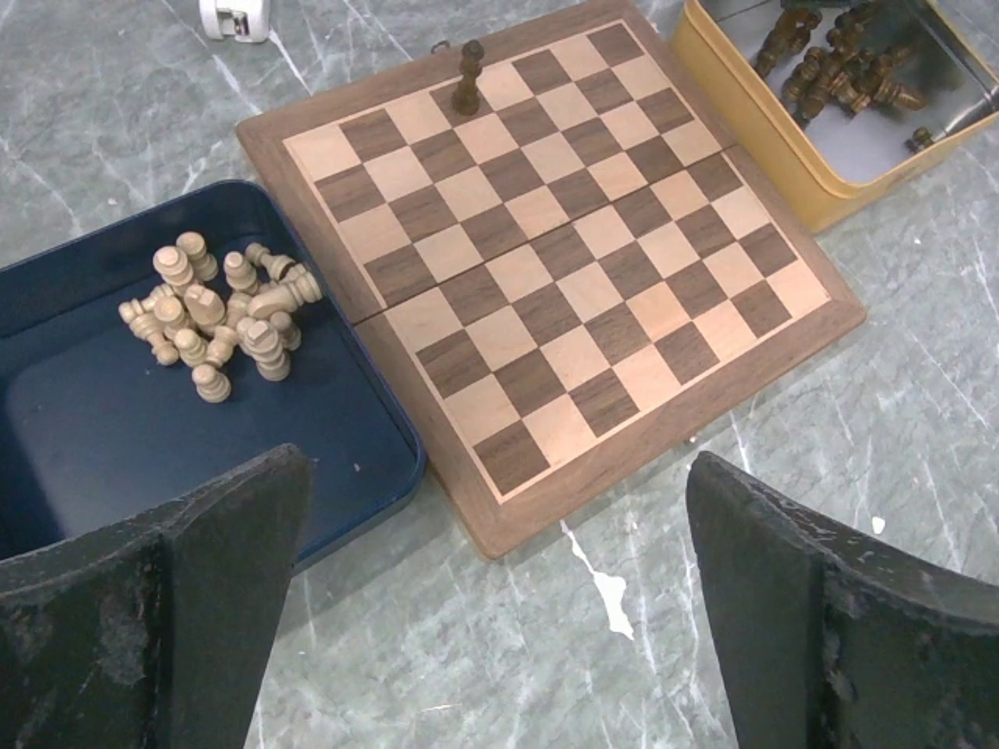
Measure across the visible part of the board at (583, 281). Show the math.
Actual span ≈ 28.2 cm
Opposite edges: (451, 54), (677, 441)
Span in the image = √((677 − 451)² + (441 − 54)²) = 448 px
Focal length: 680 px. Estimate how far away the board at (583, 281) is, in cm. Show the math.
Distance from the camera = focal length × actual span ÷ span in the image = 680 × 28.2 ÷ 448 = 42.8 cm
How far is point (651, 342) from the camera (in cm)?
39.3
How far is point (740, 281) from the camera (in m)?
0.418
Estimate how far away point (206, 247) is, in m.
0.373
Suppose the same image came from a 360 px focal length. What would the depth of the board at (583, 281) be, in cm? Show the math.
Distance from the camera = focal length × actual span ÷ span in the image = 360 × 28.2 ÷ 448 = 22.7 cm
